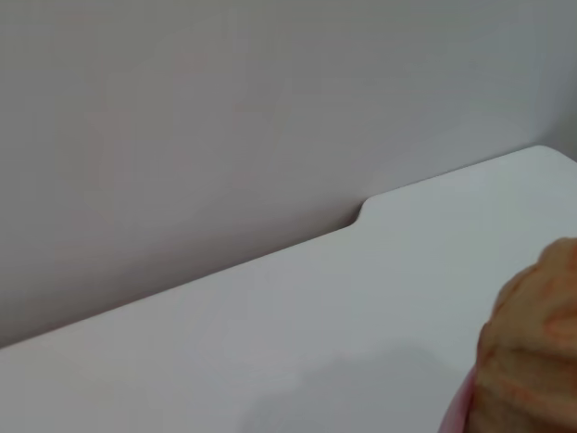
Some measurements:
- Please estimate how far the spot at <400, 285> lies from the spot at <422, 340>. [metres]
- Roughly 0.056 metres
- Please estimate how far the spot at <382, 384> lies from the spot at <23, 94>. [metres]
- Roughly 0.259 metres
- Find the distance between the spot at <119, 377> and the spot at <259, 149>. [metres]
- Roughly 0.171 metres
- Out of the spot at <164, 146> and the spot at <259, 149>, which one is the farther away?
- The spot at <259, 149>
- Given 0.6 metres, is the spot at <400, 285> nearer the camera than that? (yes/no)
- Yes
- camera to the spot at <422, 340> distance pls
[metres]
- Roughly 0.395 metres
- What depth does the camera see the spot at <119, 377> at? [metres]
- Roughly 0.311 metres
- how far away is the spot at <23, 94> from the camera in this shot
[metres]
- Roughly 0.255 metres
